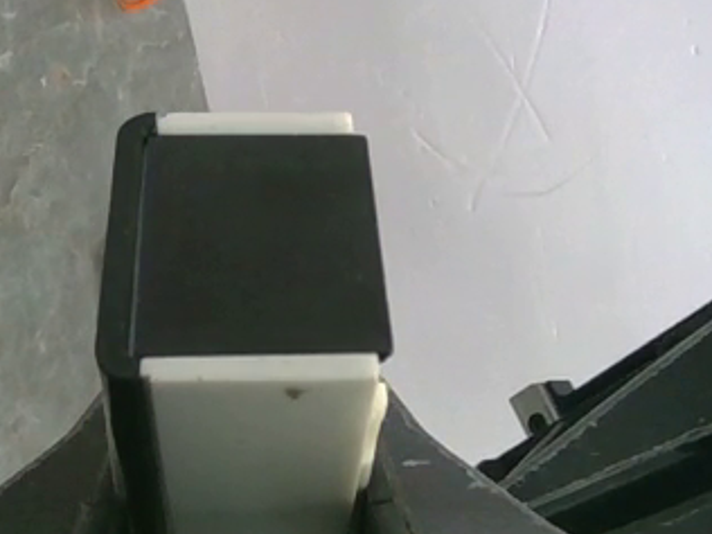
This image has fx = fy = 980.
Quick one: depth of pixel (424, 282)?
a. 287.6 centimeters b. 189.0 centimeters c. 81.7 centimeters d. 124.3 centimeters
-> c
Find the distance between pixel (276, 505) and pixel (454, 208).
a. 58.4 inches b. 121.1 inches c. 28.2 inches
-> c
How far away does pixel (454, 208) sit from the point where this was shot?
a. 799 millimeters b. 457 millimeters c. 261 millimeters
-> a
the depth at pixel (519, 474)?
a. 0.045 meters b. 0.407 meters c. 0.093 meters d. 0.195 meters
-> d
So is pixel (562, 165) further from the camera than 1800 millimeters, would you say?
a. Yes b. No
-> b
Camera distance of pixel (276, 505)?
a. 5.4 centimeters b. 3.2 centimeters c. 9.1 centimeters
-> c
